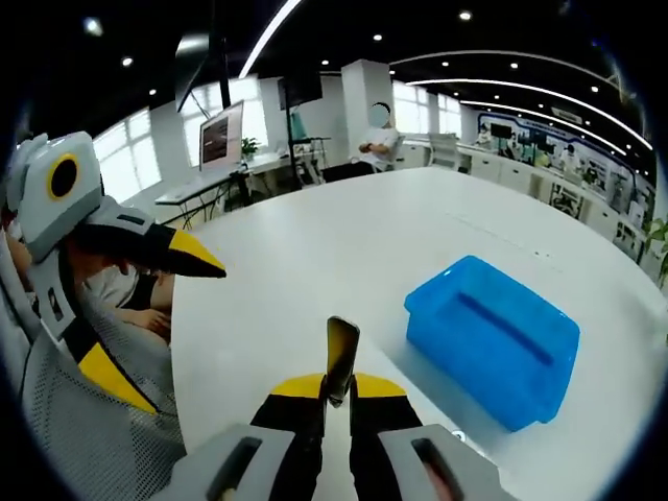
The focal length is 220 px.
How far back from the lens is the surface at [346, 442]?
0.4 ft.
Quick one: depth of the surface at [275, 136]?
11.3 ft.
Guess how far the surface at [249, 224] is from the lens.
1.6 ft.
